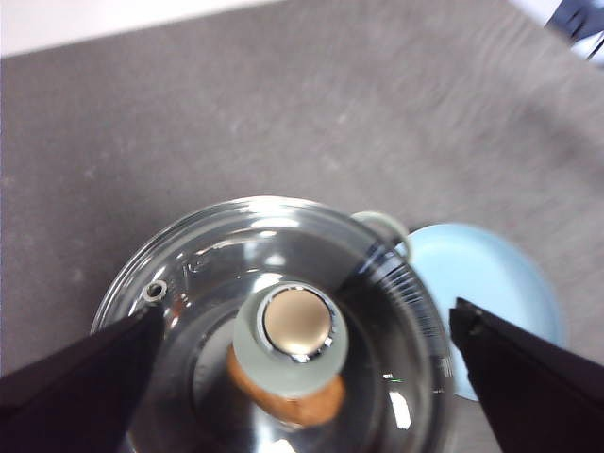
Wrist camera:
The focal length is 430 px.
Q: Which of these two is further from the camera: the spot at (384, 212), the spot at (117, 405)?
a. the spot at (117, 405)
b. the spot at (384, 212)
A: b. the spot at (384, 212)
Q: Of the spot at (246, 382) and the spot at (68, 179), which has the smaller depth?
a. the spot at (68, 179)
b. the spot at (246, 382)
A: b. the spot at (246, 382)
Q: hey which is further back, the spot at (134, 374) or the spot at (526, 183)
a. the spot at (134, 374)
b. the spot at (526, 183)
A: b. the spot at (526, 183)
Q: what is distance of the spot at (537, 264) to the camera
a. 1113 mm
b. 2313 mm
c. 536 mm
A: c. 536 mm
